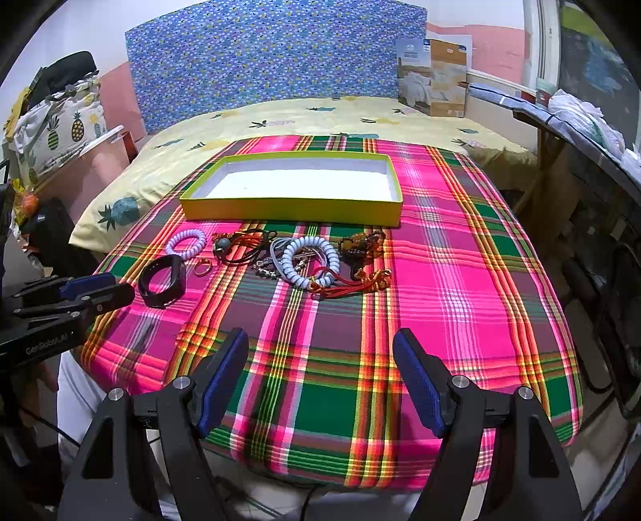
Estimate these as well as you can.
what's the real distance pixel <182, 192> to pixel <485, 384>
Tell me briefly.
I get 18.8 inches.
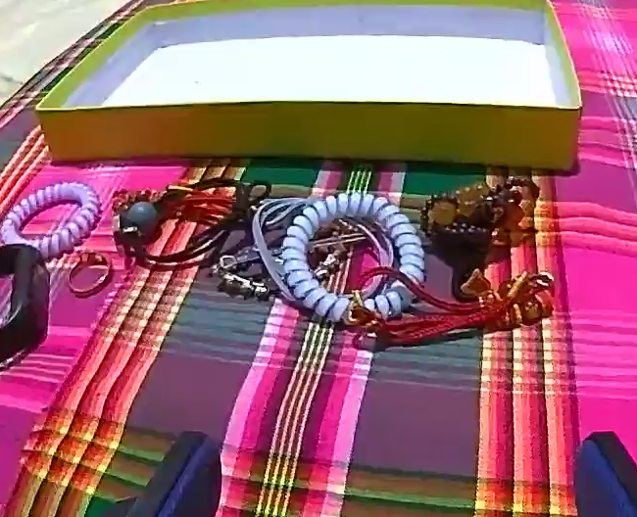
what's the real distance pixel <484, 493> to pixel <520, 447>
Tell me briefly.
I get 0.7 inches.
